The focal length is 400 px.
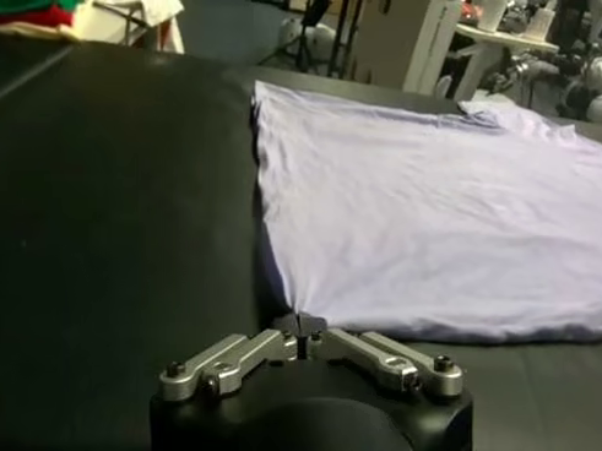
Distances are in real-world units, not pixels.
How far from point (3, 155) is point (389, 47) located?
1.450 metres

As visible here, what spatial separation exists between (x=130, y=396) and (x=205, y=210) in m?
0.161

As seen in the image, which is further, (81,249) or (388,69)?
(388,69)

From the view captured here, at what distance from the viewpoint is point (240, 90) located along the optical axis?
539mm

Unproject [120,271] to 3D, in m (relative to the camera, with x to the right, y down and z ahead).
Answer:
(-0.115, 0.029, 0.251)

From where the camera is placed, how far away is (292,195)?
0.357 m

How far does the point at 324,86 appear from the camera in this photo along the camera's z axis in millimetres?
615

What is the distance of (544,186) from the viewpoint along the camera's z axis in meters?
0.472

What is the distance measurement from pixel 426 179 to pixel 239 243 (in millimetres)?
229

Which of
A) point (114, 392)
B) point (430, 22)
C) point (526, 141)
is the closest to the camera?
point (114, 392)

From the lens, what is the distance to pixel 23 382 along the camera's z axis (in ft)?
0.608

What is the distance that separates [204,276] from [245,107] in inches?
11.64

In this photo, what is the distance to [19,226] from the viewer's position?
0.263 metres

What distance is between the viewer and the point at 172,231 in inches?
11.52

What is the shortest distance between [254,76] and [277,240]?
0.375 meters

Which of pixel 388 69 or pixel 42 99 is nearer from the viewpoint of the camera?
pixel 42 99

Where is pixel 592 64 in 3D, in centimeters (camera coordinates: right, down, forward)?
(112.2, -62.0, 159.7)

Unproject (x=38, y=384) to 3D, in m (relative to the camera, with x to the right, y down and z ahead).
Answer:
(-0.127, 0.077, 0.187)

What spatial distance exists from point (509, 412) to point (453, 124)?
0.445 metres

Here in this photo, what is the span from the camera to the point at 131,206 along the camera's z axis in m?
0.305

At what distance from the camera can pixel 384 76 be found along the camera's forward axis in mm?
1549

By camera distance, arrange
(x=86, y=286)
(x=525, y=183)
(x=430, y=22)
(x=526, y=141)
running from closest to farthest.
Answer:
(x=86, y=286)
(x=525, y=183)
(x=526, y=141)
(x=430, y=22)

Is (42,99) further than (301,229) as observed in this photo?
Yes
